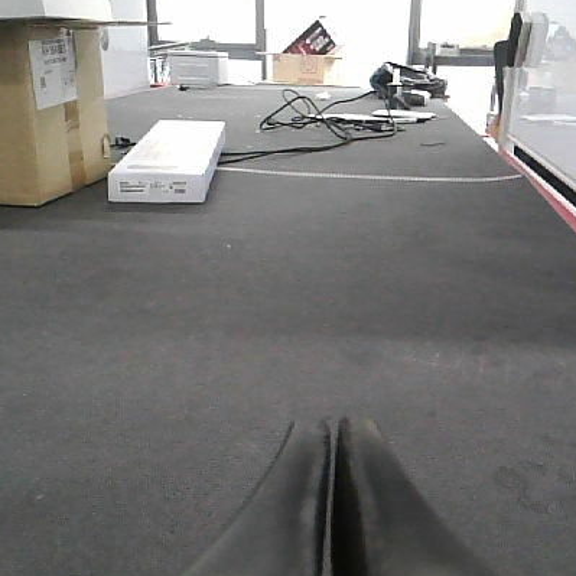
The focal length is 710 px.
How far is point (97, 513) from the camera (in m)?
0.387
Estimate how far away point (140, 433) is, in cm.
46.2
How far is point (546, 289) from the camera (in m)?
0.746
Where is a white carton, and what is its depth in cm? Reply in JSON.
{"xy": [169, 168], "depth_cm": 107.5}
